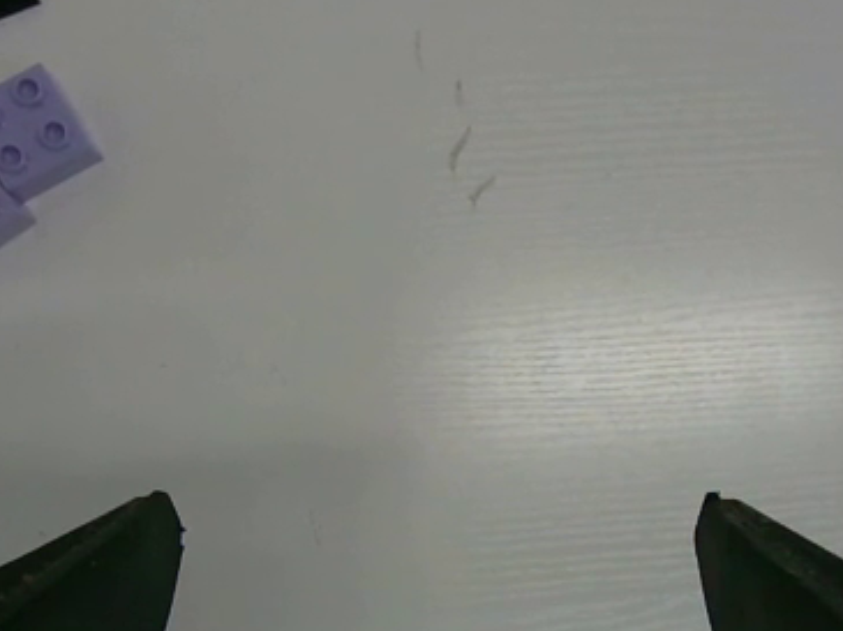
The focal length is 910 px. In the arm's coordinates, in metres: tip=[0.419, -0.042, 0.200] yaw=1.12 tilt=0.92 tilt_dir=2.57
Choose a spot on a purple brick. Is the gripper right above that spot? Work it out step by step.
Purple brick: at (28, 132)
Going straight down, the gripper lands at: (376, 476)
Gap right in the picture: about -0.115 m
Gap up in the picture: about 0.116 m
Picture right, in the arm's axes = (cos(yaw), sin(yaw)) = (cos(1.12), sin(1.12)) = (0.436, 0.900)
Picture up, in the arm's axes = (-sin(yaw), cos(yaw)) = (-0.900, 0.436)
Move = gap right * picture right + gap up * picture up = -0.115 * (0.436, 0.900) + 0.116 * (-0.900, 0.436) = (-0.155, -0.053) m
Goal = tip + move = (0.419, -0.042) + (-0.155, -0.053) = (0.264, -0.095) m
Length of the move = sqrt((-0.155)^2 + (-0.053)^2) = 0.164 m
Lined up (within 0.02 m)? 0.164 >= 0.02, so no
